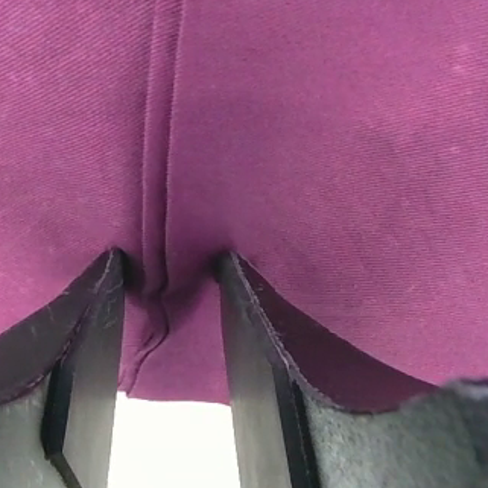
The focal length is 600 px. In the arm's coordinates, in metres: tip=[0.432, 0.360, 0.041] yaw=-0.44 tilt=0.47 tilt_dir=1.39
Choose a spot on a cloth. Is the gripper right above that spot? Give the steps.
Cloth: at (339, 50)
Where the gripper would land: (172, 262)
Error right in the picture ≈ 0.034 m
Error up in the picture ≈ 0.056 m
Picture right, in the arm's axes = (cos(yaw), sin(yaw)) = (cos(-0.44), sin(-0.44)) = (0.905, -0.426)
Picture up, in the arm's axes = (-sin(yaw), cos(yaw)) = (0.426, 0.905)
Move = error right × picture right + error up × picture up = 0.034 × (0.905, -0.426) + 0.056 × (0.426, 0.905) = (0.055, 0.036) m
Target = tip + move = (0.432, 0.360) + (0.055, 0.036) = (0.487, 0.396) m
Length of the move = √(0.055² + 0.036²) = 0.066 m
Lined up (within 0.02 m)? 0.066 ≥ 0.02, so no
